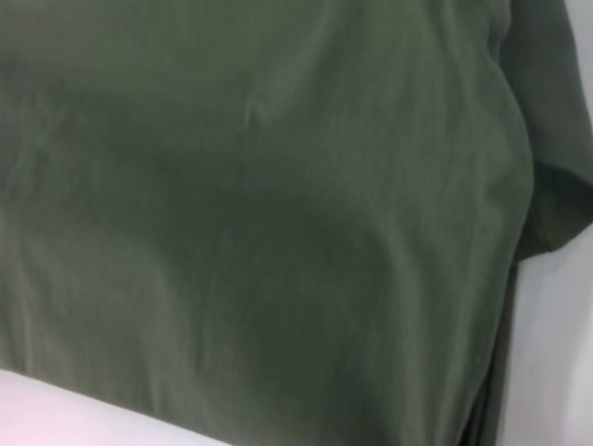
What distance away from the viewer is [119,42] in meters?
0.313

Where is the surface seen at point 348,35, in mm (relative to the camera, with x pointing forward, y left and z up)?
(246, -23, 81)

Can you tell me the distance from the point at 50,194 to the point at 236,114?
124 millimetres

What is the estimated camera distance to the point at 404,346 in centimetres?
21.5

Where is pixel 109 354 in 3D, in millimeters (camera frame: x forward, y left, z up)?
(284, 93, -65)

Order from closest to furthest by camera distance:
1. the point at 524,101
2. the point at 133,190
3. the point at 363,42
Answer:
the point at 524,101 → the point at 363,42 → the point at 133,190

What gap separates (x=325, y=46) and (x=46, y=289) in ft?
0.639

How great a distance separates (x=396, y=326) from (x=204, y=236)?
0.102 m

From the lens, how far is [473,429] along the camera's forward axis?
20.6 centimetres

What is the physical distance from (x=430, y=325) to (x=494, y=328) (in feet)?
0.073

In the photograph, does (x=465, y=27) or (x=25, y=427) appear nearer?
(x=465, y=27)

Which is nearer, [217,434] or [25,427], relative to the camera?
[217,434]

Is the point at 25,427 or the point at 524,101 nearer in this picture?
the point at 524,101

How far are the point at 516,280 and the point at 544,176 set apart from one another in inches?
1.52

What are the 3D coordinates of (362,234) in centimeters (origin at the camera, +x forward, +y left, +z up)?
(23.2, -2.7, -0.5)

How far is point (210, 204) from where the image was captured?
270 mm

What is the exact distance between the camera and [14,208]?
0.329 m

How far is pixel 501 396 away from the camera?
20.3 cm

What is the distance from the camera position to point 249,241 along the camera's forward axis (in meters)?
0.257

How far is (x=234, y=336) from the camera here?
0.816ft

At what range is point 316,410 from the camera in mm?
228

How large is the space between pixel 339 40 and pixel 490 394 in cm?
15.6

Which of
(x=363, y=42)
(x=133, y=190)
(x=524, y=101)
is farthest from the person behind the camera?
(x=133, y=190)
